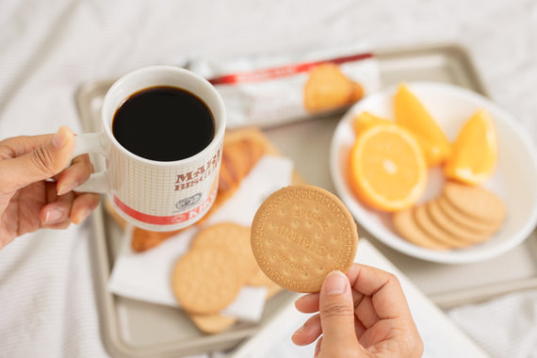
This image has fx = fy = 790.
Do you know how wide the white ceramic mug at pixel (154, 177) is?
approximately 0.095 m
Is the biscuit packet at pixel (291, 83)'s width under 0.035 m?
no
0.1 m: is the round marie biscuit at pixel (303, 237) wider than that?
no
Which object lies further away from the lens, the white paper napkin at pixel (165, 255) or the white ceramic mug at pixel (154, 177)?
the white paper napkin
